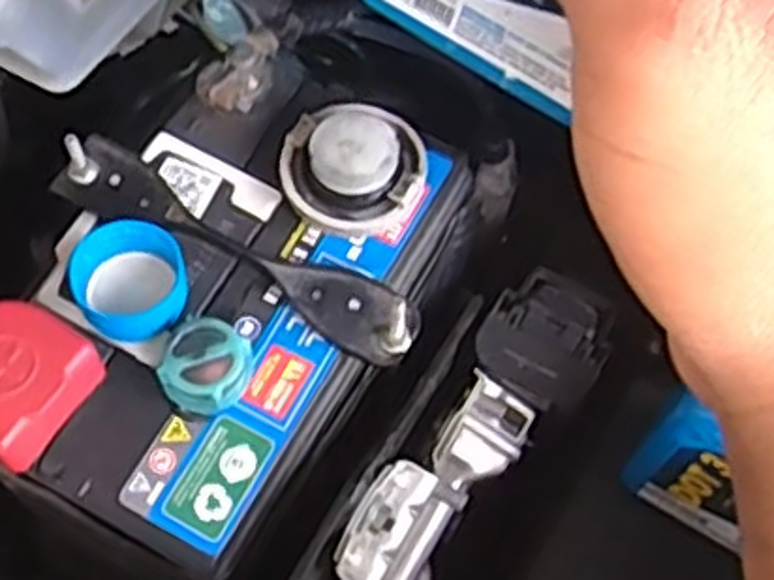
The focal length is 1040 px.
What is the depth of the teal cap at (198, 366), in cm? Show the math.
Edges: (204, 317), (204, 416)
Actual size ~ 3.5 cm
Size in the image = 416 - 317 = 99 px
Distance = focal length * actual size / size in the image = 1040 * 3.5 / 99 = 36.8 cm
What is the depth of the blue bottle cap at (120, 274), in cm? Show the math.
Edges: (127, 218), (127, 344)
Actual size ~ 4.6 cm
Size in the image = 344 - 218 = 126 px
Distance = focal length * actual size / size in the image = 1040 * 4.6 / 126 = 38.0 cm
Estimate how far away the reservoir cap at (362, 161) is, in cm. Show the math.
Edges: (278, 167), (427, 167)
Actual size ~ 5.6 cm
Size in the image = 427 - 278 = 149 px
Distance = focal length * actual size / size in the image = 1040 * 5.6 / 149 = 39.1 cm
